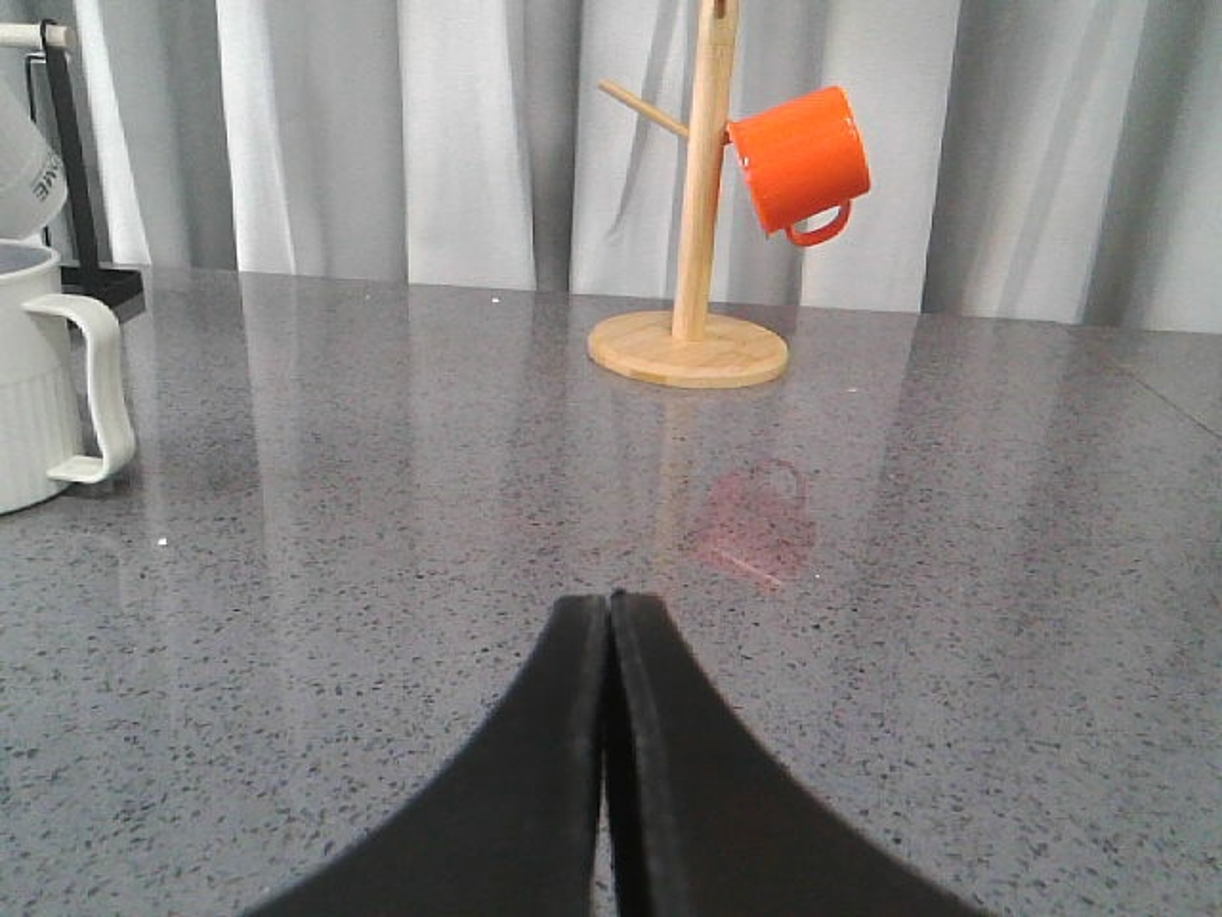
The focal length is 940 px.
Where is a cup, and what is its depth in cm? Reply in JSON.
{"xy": [799, 151], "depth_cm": 53.6}
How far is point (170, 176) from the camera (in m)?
0.76
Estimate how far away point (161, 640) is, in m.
0.31
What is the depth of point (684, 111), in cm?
69.0
